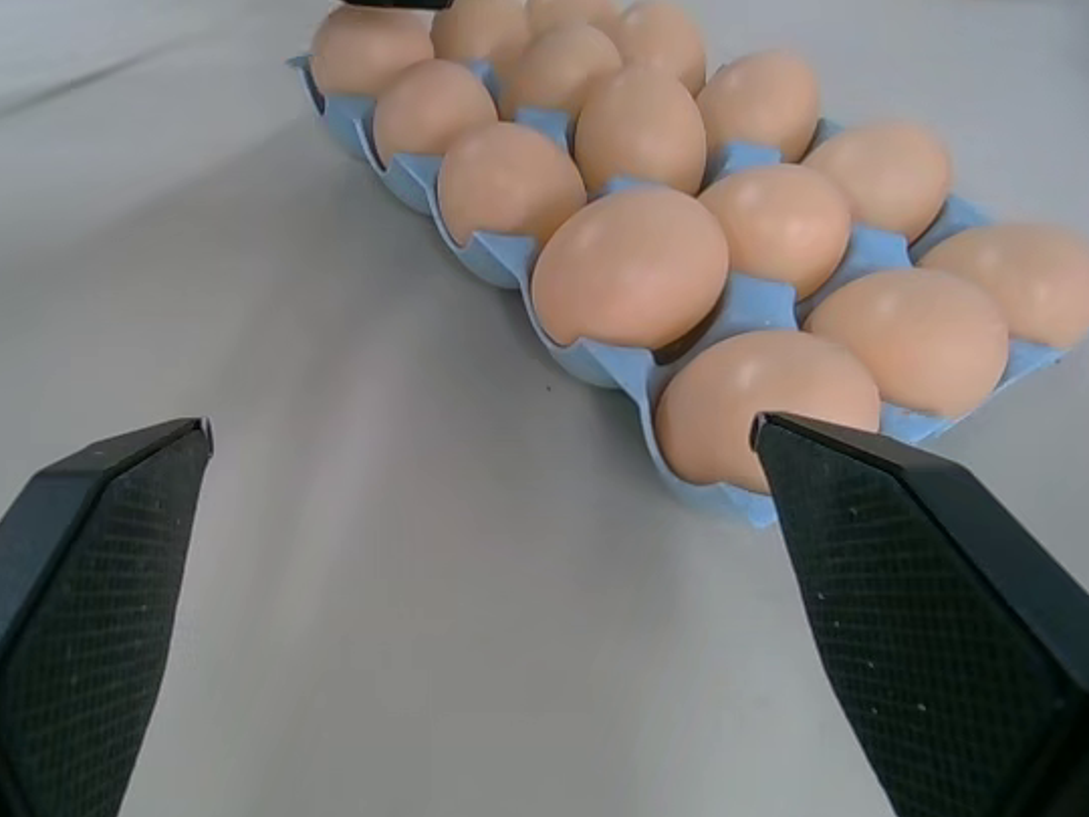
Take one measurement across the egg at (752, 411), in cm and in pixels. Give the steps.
Real size ≈ 4.8 cm
Edges: (668, 461), (851, 355)
Size in pixels = sqrt((851 - 668)^2 + (461 - 355)^2) = 211 px
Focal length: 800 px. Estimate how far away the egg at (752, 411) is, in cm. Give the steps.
Depth = focal length * real size / size in pixels = 800 * 4.8 / 211 = 18.2 cm
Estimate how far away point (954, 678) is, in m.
0.07
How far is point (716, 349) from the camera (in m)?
0.19
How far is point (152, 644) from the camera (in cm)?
8.3
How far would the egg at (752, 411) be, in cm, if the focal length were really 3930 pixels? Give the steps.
Depth = focal length * real size / size in pixels = 3930 * 4.8 / 211 = 89.4 cm
